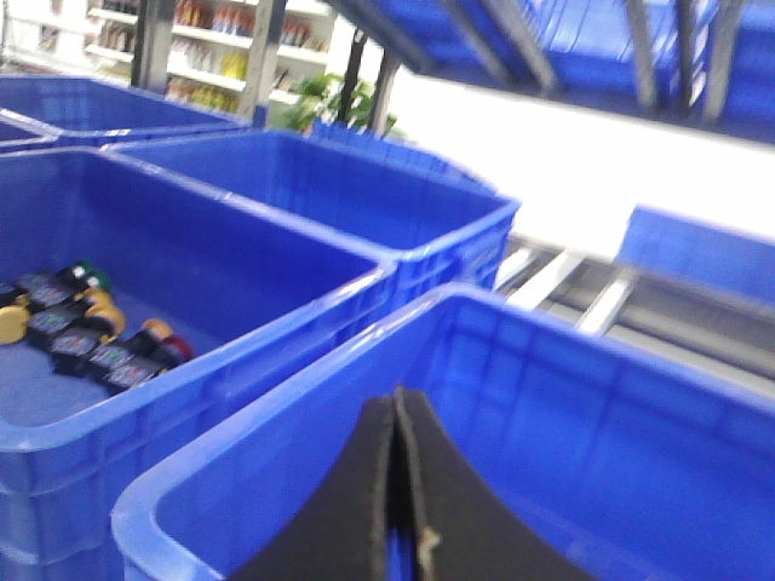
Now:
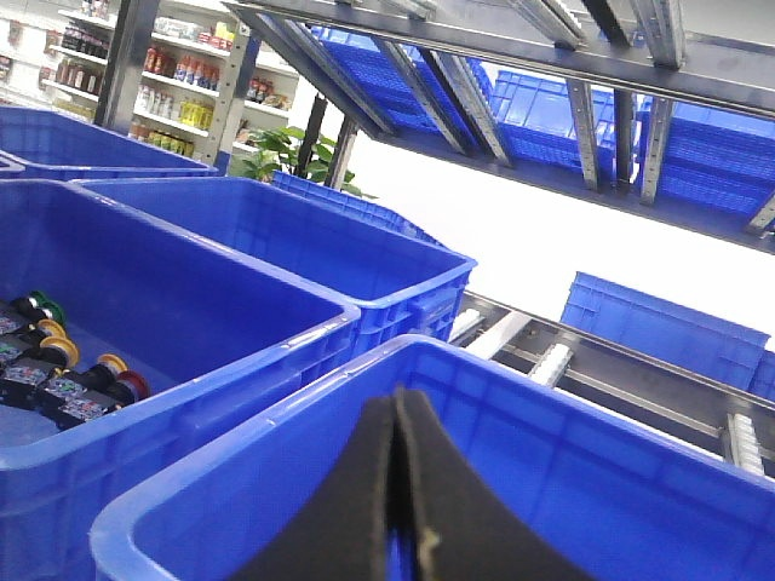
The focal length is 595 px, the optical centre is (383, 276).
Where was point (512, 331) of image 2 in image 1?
[565, 272]
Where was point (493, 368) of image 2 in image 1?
[537, 319]
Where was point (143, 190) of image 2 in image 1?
[176, 151]
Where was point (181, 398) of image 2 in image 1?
[209, 367]
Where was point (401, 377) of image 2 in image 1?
[440, 331]
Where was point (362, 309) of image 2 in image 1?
[398, 263]
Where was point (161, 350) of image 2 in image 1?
[204, 312]
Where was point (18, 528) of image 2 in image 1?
[54, 505]
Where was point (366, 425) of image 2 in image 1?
on the gripper
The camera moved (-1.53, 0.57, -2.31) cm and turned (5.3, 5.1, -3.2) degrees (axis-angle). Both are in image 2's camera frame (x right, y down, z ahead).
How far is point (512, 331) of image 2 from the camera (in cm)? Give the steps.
Match in image 1: (565, 272)
Lens distortion: small
With the camera's turn undone = (565, 272) rotated by (-5.3, -5.1, 3.2) degrees = (508, 335)
Shift in x = 508 - 512 = -4 px, too small to triangulate
Estimated depth ≈ 103.8 cm
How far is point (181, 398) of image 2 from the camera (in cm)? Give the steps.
Match in image 1: (209, 367)
Lens distortion: small
With the camera's turn undone = (209, 367) rotated by (-5.3, -5.1, 3.2) degrees = (139, 416)
Shift in x = 139 - 181 = -42 px
Pixels from centre = 139 - 383 = -244 px
Depth = (focal length × move right - pixels from centre × move ahead) / shift = (595 × (-1.53) - (-244) × (-2.31)) / (-42) = (-910.35 - 563.64) / (-42) = -1473.99 / (-42) = 35.1 cm
